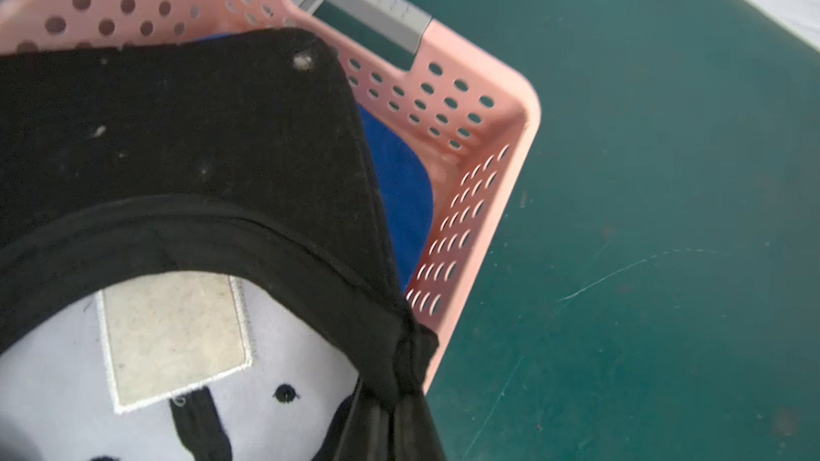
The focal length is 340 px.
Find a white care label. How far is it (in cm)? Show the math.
Pixel: (172, 317)
Edges: (104, 348), (247, 327)
Apparent span = sqrt((247 - 104)^2 + (348 - 327)^2) = 145 px
Real span ≈ 5.4 cm
Depth = focal length * real span / apparent span = 340 * 5.4 / 145 = 12.7 cm
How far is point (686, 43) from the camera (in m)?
0.281
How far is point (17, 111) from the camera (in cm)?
13.2
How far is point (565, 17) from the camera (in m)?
0.271
